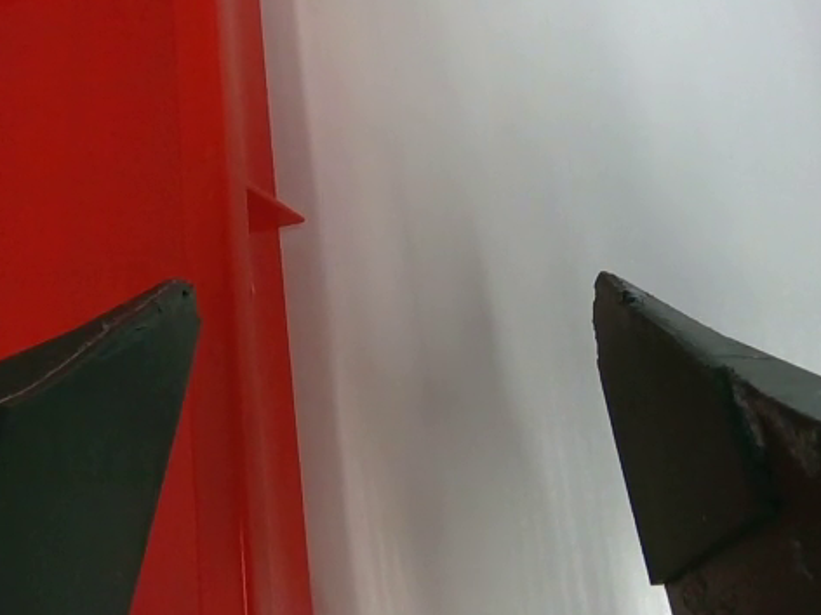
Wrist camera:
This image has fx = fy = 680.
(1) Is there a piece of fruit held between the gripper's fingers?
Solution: No, there is nothing held between the fingers.
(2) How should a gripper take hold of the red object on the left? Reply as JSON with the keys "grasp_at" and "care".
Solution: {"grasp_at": "the raised edge along its right side", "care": "close gently and avoid scraping the pale surface beside it"}
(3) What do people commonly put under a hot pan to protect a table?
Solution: A trivet or heatproof mat
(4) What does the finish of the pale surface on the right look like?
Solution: It looks smooth and slightly shiny, with soft, blurry streaks of light and shade.
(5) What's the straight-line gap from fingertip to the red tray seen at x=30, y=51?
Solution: I'd put it at 24.8 cm.
